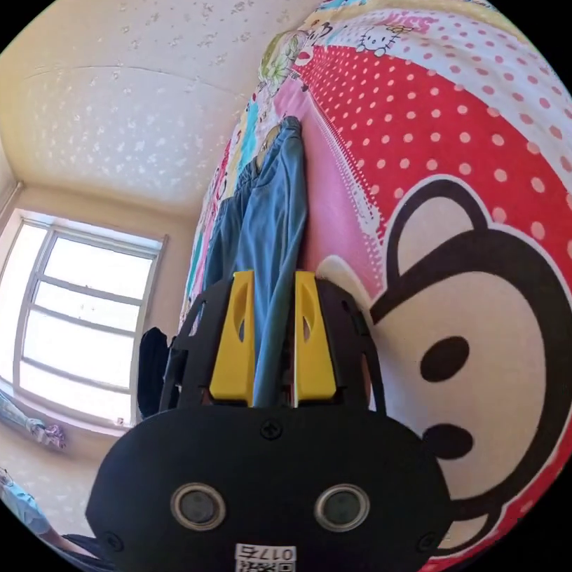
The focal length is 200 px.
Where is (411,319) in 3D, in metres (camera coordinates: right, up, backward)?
(0.064, -0.017, -0.088)

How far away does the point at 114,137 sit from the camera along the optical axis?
0.764 m

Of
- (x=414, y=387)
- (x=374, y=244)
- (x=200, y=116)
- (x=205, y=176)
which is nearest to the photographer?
(x=414, y=387)

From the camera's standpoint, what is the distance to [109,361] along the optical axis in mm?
1152

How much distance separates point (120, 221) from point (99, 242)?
34.2 centimetres

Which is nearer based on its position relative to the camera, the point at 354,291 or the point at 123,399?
the point at 354,291

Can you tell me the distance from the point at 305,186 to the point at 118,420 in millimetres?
1916

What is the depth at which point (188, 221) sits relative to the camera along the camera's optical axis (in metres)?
1.649

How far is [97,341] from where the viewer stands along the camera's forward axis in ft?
3.733

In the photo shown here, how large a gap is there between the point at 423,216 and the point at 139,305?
1.915 metres

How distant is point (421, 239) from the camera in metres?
0.089

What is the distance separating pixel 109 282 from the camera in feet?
4.361

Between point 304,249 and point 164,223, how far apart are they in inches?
72.56

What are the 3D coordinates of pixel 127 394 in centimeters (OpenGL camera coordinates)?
(-126.6, -90.9, -113.4)

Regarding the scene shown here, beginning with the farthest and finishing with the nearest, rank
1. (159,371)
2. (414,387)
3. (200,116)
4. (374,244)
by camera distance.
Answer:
(200,116), (159,371), (374,244), (414,387)

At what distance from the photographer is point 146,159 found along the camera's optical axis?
3.316 feet

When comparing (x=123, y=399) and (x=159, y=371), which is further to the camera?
(x=123, y=399)

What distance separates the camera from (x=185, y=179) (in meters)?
1.238

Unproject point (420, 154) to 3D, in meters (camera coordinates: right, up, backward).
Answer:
(0.084, 0.078, -0.089)

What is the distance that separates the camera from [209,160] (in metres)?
1.116

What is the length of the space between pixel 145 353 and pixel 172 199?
1.382m

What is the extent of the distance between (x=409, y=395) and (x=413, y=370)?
0.012m

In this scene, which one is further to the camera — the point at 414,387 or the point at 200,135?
the point at 200,135
